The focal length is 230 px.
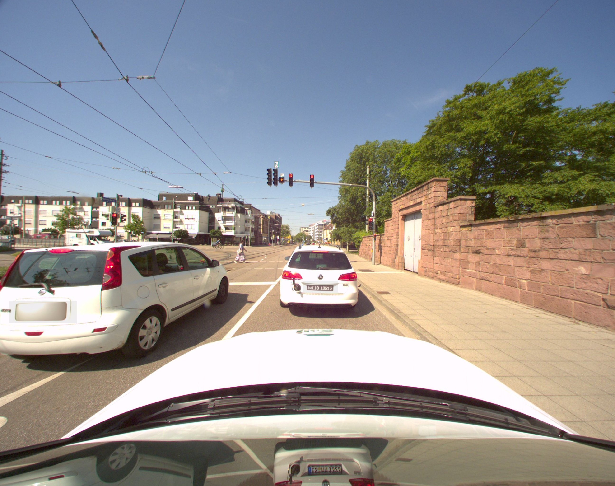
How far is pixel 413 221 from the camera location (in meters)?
11.3

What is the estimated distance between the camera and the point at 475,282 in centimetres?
659

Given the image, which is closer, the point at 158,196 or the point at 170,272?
the point at 170,272

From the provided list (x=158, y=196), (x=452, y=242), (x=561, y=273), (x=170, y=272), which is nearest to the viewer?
(x=170, y=272)

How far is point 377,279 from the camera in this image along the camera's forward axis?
902cm

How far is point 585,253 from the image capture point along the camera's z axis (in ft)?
12.9

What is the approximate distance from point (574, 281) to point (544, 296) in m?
0.69

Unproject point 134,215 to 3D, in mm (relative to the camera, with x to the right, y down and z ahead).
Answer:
(-41710, -5977, 54131)

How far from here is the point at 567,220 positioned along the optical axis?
13.8 ft

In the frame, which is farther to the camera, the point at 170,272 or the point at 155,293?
the point at 170,272

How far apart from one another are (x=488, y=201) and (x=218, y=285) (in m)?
15.5

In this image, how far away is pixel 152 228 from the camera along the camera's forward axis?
217ft

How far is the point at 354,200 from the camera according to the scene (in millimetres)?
25471

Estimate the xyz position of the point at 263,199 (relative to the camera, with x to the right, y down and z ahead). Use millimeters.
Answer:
(-4573, -3972, 22013)

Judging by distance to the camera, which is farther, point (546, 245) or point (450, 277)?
point (450, 277)

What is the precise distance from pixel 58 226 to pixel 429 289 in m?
78.4

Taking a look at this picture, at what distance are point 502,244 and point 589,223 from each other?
6.07 ft

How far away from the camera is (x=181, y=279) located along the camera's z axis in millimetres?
3942

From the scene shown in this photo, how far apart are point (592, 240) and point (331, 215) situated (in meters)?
25.0

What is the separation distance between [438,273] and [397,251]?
14.0ft

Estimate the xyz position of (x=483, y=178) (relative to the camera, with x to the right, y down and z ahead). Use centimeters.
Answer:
(1023, -372, 1371)

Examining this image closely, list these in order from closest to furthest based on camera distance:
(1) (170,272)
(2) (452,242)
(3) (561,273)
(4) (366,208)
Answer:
(1) (170,272) → (3) (561,273) → (2) (452,242) → (4) (366,208)

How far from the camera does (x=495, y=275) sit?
19.4ft
